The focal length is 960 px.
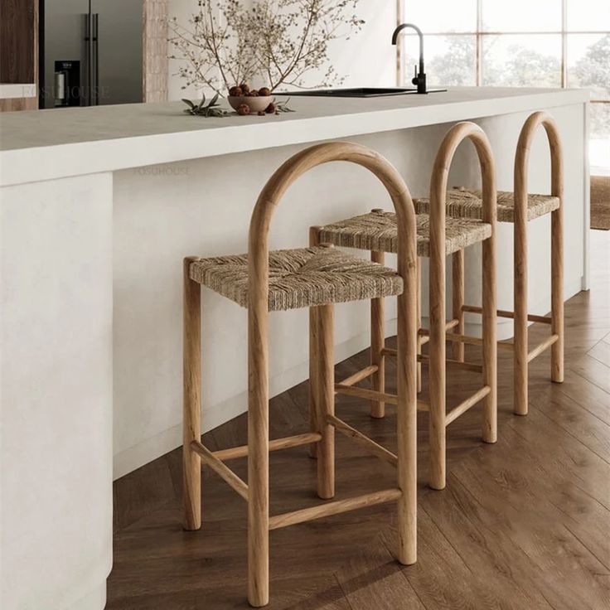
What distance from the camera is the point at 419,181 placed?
409 cm

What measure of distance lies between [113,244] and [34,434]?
0.85m

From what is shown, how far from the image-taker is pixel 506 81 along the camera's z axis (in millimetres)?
8930

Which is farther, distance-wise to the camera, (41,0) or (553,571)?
(41,0)

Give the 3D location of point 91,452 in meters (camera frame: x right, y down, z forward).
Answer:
(-0.44, 0.31, 1.99)

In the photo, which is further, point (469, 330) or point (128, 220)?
point (469, 330)

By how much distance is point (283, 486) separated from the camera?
272 cm

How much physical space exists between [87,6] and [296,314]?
3232mm

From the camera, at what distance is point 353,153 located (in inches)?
82.3

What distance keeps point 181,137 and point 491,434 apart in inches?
57.3

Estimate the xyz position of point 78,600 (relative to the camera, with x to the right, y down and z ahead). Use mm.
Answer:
(-471, 614, 1987)

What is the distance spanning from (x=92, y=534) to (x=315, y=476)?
3.04 ft

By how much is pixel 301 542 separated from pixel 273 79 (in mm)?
5851

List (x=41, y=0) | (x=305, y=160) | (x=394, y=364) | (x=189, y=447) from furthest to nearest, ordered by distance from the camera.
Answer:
(x=41, y=0)
(x=394, y=364)
(x=189, y=447)
(x=305, y=160)

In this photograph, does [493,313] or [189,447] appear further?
[493,313]

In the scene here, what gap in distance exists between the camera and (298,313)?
3459mm

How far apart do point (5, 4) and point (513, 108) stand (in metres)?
3.10

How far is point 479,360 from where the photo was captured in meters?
3.98

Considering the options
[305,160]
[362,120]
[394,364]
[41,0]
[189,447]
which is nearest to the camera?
[305,160]

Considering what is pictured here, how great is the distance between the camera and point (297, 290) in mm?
2068

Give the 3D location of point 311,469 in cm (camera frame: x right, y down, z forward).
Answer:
(2, 49, 285)

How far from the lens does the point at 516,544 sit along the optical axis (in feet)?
7.83

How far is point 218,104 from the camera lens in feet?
10.4
